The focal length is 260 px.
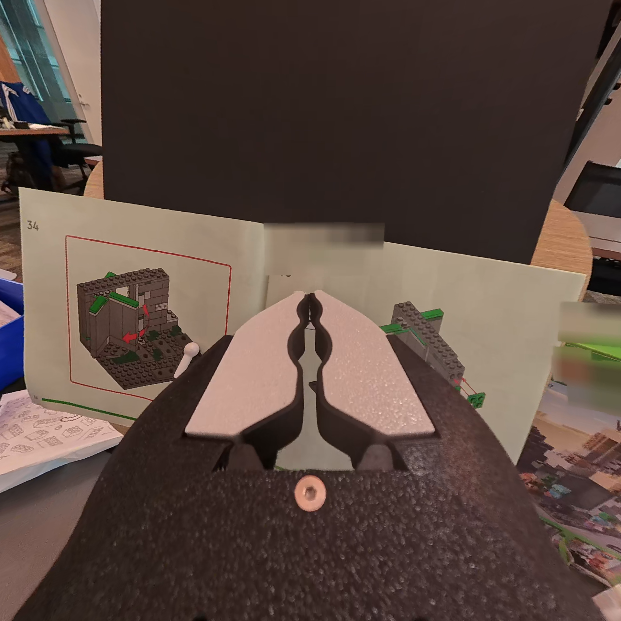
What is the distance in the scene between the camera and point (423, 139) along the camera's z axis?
0.150 m

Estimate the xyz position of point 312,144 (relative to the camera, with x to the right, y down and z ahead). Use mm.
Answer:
(1, -102, 159)

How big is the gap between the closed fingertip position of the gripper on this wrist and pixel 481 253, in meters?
0.107

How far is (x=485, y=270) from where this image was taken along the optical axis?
0.159 meters

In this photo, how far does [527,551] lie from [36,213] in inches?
11.85

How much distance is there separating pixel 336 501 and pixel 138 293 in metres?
0.200

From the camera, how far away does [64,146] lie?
2833 millimetres

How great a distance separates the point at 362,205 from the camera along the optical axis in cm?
16.0

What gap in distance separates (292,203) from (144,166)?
105mm

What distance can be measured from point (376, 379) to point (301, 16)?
204mm

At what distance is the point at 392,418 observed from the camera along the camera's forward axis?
67 mm

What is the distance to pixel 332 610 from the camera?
0.122 ft

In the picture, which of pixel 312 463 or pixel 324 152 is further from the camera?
pixel 312 463

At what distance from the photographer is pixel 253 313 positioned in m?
0.179

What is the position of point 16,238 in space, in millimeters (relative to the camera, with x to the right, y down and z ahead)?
(-2605, -639, 2313)

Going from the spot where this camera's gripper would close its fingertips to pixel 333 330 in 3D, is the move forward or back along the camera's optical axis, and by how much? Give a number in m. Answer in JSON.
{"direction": "back", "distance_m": 0.046}

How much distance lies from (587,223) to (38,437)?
2.206 m

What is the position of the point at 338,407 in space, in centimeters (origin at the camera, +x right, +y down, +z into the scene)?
(0.7, 2.6, 7.0)

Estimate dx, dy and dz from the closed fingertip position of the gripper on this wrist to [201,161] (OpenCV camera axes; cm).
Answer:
(-7.1, -8.9, 2.6)

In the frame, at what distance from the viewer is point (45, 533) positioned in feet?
0.944

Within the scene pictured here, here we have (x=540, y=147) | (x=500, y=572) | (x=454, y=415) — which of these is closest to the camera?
(x=500, y=572)

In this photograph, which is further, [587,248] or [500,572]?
[587,248]

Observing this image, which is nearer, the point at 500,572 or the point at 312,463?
the point at 500,572

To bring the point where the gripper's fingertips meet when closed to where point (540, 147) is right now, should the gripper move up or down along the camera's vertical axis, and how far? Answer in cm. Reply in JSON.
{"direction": "up", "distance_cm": 8.0}

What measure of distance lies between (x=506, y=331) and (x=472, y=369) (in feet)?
0.105

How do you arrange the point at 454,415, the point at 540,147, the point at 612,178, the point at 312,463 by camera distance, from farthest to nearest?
the point at 612,178 → the point at 312,463 → the point at 540,147 → the point at 454,415

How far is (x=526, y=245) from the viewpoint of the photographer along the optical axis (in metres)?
0.155
